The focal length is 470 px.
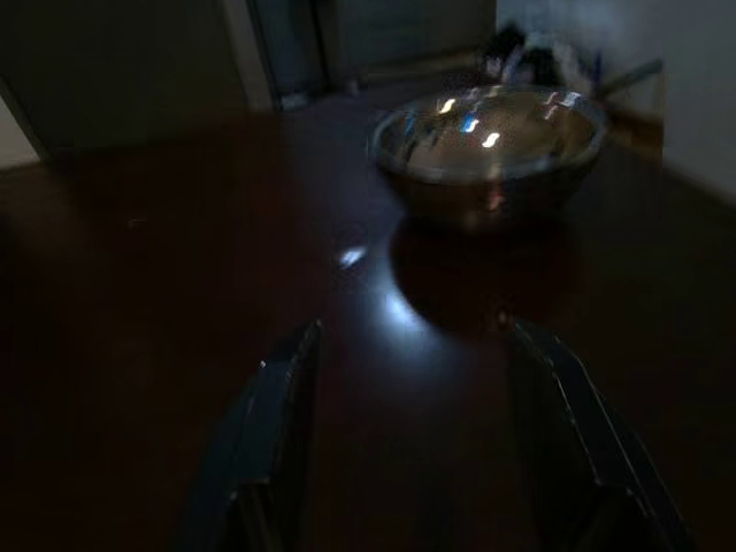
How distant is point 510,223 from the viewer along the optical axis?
12.78 inches

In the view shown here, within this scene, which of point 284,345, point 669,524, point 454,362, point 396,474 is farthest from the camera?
point 454,362

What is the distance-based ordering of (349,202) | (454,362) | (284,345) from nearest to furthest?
(284,345) < (454,362) < (349,202)

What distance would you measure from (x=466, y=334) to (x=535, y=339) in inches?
6.68

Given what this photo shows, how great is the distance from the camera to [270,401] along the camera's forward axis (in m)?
0.08

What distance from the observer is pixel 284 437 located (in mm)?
74

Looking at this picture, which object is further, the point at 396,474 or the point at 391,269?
the point at 391,269

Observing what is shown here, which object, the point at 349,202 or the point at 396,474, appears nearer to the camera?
the point at 396,474

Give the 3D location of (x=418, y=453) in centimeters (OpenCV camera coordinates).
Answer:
(2.2, 8.1, 20.7)

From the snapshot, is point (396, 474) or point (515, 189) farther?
point (515, 189)

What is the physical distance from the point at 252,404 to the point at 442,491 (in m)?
0.14

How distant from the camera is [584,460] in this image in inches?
2.72

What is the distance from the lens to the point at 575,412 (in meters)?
0.07

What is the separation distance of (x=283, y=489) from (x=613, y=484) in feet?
0.16

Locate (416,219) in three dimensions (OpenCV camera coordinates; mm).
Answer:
(36, -44, 360)

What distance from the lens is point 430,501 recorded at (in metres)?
0.19

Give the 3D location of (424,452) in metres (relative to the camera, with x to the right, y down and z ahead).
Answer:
(0.025, 0.081, 0.208)

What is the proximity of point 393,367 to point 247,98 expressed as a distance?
95.6 cm

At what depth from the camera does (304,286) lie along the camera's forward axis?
31.8 cm

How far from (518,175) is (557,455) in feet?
0.79

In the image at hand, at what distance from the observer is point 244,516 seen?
0.215ft

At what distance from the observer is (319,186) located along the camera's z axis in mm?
438

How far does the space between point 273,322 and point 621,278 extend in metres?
0.22
